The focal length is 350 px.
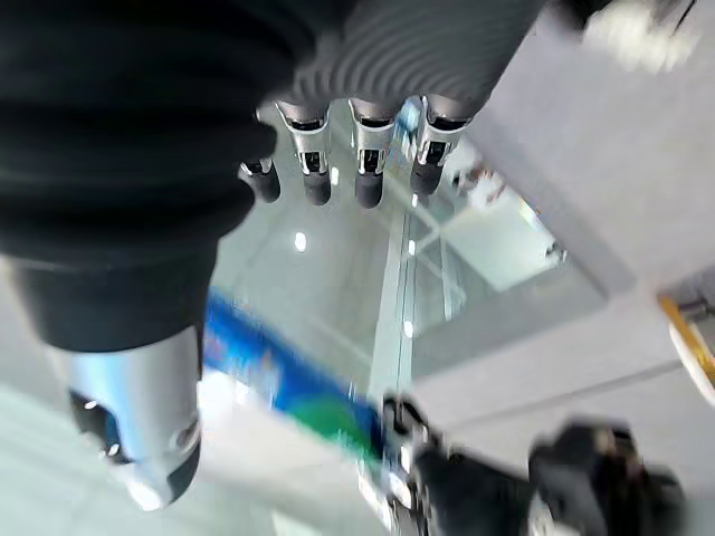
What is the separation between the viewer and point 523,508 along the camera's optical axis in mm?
272

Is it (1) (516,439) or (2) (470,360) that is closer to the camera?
(2) (470,360)

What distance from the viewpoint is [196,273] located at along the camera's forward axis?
0.069 metres

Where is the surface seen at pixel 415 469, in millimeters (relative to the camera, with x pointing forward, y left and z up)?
(313, -64, -162)

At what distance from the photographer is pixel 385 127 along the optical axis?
0.161 metres

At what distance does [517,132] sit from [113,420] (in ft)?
1.593

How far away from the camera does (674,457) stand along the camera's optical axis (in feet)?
2.396

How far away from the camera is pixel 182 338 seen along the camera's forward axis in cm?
7.4

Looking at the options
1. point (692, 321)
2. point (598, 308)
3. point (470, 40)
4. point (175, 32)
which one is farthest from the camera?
point (598, 308)

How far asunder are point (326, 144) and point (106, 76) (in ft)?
0.433

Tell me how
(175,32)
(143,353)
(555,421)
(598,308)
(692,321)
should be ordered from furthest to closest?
(555,421)
(598,308)
(692,321)
(143,353)
(175,32)

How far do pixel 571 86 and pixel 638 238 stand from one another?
22.7cm

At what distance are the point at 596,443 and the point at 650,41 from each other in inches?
13.33

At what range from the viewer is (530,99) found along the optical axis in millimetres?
404

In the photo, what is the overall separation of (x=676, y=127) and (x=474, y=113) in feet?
1.364

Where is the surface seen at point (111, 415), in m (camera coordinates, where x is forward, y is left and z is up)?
(0.080, 0.053, -0.030)

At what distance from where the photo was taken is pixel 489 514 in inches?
10.97

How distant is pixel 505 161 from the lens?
45.3 centimetres

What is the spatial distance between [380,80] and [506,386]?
766mm

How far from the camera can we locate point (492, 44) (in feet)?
0.305

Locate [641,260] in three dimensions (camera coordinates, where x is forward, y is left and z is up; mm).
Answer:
(489, -412, 35)

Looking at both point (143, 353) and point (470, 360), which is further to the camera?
point (470, 360)

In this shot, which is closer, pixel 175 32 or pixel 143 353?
pixel 175 32
